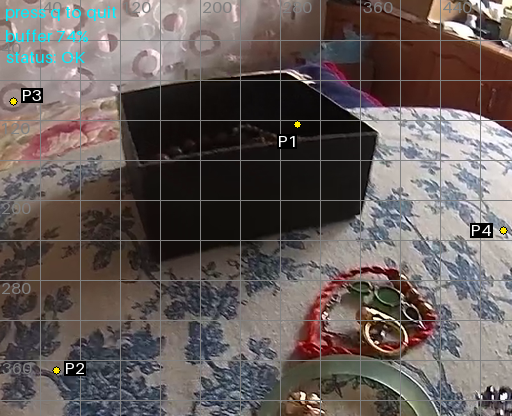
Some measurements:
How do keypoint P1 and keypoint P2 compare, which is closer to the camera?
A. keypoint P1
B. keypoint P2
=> B.
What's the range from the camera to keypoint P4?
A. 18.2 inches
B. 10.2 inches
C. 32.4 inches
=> B.
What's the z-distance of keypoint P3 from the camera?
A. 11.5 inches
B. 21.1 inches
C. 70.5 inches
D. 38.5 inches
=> C.
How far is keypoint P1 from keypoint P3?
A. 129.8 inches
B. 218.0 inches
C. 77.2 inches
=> C.
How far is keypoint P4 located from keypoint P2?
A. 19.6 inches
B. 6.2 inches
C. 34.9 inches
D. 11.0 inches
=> D.
